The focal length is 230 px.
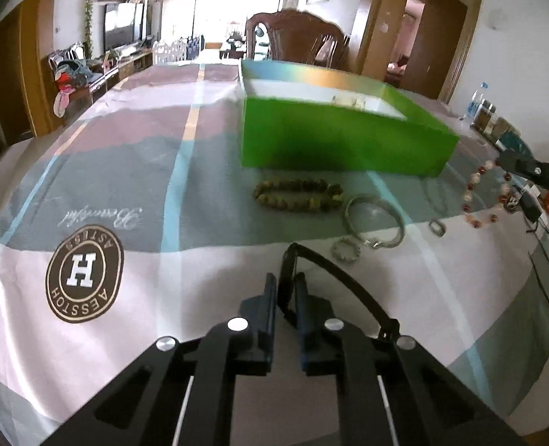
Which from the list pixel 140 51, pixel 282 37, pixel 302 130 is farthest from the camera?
pixel 140 51

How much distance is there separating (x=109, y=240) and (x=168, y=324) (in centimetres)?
8.3

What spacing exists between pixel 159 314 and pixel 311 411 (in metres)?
0.103

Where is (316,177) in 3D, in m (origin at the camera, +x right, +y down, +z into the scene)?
(0.042, -0.045, 0.227)

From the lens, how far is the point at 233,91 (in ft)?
1.231

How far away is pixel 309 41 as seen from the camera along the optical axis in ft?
2.641

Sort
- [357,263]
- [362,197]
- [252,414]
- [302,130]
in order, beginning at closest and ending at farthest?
[252,414]
[357,263]
[302,130]
[362,197]

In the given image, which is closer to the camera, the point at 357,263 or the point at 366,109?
the point at 357,263

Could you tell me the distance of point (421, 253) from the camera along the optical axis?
0.581 ft

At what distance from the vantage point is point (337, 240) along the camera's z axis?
17.5cm

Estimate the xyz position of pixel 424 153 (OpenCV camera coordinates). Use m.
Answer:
(0.182, -0.085, 0.233)

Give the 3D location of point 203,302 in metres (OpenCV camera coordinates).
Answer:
(-0.043, 0.047, 0.131)

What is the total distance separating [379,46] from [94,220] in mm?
2513

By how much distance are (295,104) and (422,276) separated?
0.177 metres

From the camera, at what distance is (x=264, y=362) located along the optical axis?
0.215 ft

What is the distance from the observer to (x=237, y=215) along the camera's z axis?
0.591ft

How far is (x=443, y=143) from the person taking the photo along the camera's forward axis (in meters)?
0.222

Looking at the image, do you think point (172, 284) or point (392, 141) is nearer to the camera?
point (172, 284)

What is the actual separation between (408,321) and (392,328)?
42mm

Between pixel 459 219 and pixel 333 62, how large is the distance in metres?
0.986

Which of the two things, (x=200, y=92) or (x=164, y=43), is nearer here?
(x=200, y=92)

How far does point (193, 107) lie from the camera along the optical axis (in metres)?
0.314

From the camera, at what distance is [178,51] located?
330.8cm
